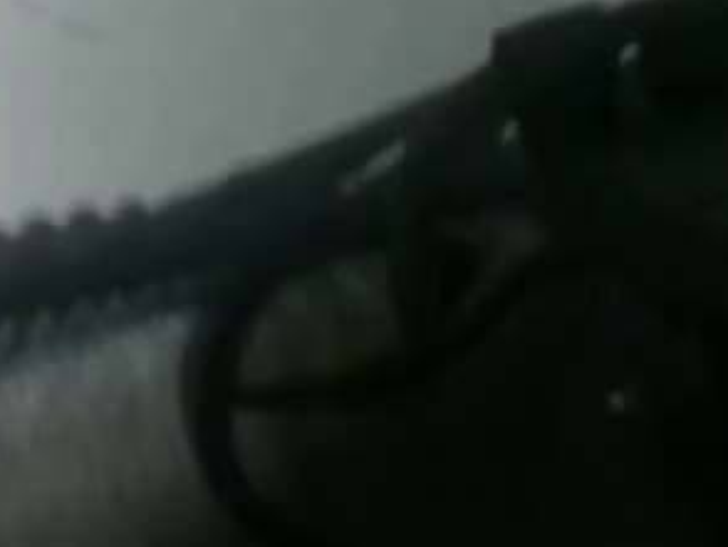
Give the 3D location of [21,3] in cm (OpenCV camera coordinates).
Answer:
(-6.6, -5.2, 28.4)

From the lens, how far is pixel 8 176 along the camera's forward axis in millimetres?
286

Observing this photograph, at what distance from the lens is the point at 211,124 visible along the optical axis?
28.2 centimetres

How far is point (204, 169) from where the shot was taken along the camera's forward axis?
282 mm

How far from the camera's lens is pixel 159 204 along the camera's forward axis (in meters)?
0.280

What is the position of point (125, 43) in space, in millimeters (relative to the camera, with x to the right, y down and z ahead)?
(-46, -44, 283)

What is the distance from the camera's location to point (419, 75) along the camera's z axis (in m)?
0.279

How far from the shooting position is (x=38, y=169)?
286 millimetres

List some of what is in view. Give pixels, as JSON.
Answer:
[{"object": "shoe", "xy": [392, 409]}]

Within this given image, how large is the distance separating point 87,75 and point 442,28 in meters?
0.068

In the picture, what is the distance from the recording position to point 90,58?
0.283 meters

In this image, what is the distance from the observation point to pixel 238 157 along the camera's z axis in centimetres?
28.2
